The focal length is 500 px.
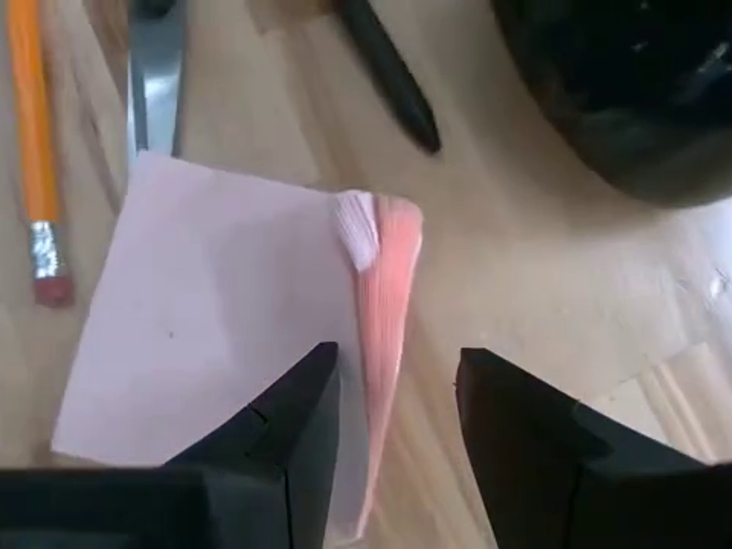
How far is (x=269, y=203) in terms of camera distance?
13.5 centimetres

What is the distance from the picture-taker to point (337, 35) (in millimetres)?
148

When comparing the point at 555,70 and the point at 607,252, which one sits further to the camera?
the point at 607,252

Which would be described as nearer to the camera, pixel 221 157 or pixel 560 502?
pixel 560 502

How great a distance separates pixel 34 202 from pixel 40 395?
0.05 m

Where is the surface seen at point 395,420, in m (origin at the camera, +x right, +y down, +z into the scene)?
(0.008, 0.038, 0.128)

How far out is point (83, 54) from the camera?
13.6 centimetres

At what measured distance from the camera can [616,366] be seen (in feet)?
0.46

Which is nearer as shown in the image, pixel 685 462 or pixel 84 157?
pixel 685 462

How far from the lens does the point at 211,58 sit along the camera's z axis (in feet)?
0.46

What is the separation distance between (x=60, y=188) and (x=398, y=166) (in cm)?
9.1

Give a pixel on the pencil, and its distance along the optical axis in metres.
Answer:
(29,124), 0.128 metres

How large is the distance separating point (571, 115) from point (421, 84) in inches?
1.81

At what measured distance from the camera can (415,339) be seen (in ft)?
0.44

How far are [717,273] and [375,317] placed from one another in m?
0.11

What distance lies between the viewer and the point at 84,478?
0.113ft

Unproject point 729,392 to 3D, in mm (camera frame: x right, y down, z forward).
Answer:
(105, 34, 142)

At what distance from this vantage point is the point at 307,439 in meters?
0.07
